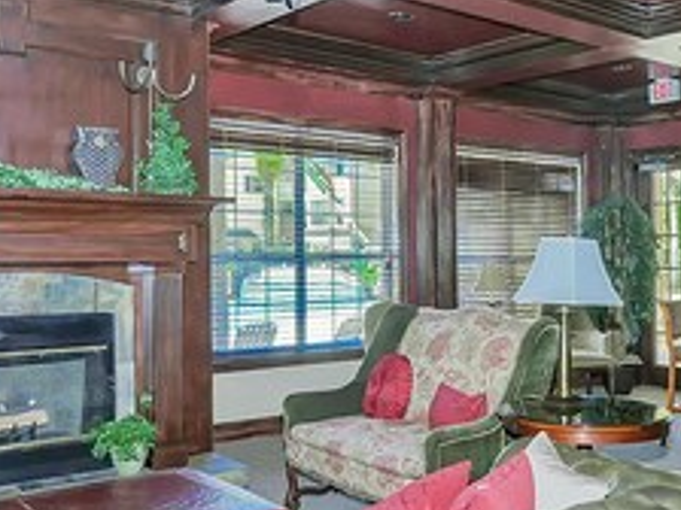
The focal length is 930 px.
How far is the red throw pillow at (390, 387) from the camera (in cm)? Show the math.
Endpoints: (393, 352), (392, 421)
True size ≈ 36.2 cm
Size in the image = √((393 − 392)² + (421 − 352)²) = 69 px
Depth = focal length × true size / size in the image = 930 × 36.2 / 69 = 487.9 cm
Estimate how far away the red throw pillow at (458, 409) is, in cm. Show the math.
Endpoints: (428, 411), (488, 411)
True size ≈ 28.7 cm
Size in the image = 488 − 428 = 60 px
Depth = focal length × true size / size in the image = 930 × 28.7 / 60 = 444.9 cm
